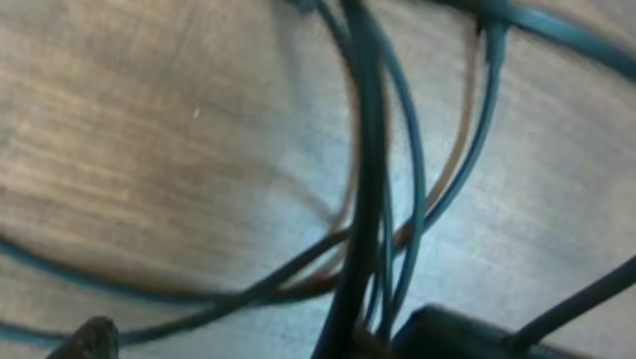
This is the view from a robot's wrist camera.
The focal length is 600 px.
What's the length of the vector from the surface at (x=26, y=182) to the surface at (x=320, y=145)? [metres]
Approx. 0.096m.

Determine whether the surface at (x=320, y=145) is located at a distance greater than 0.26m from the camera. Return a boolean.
False

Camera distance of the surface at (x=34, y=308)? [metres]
Approx. 0.170m.

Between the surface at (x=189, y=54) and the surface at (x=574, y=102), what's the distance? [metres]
Approx. 0.174m.

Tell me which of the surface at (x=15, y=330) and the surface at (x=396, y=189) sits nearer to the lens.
The surface at (x=15, y=330).

